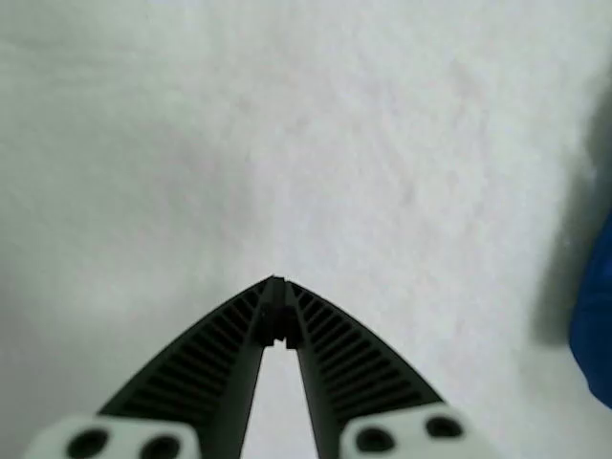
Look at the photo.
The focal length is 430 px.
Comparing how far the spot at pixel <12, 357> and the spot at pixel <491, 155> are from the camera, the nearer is the spot at pixel <491, 155>.
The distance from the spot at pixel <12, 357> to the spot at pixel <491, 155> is 0.19 meters.
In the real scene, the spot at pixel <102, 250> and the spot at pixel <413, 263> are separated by 0.11 meters, point to point.
